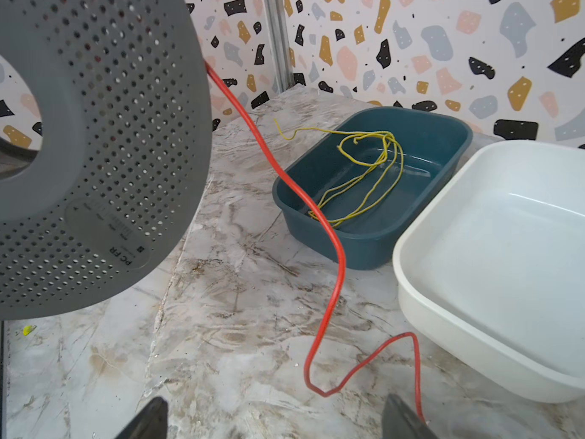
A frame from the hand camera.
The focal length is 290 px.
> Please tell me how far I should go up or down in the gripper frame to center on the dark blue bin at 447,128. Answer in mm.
It's 49 millimetres up.
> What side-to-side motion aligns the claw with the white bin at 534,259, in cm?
Close to 26.7 centimetres to the right.
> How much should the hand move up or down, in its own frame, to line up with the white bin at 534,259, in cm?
Shift 5.4 centimetres down.
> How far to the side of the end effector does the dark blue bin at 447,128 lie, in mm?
I'd say 230 millimetres to the right.
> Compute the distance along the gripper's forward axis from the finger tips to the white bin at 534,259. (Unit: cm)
About 19.0 centimetres, forward only.
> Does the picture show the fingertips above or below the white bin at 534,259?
The fingertips appear below the white bin at 534,259 in the picture.
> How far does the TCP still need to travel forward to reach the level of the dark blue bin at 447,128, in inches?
Close to 13.1 inches.
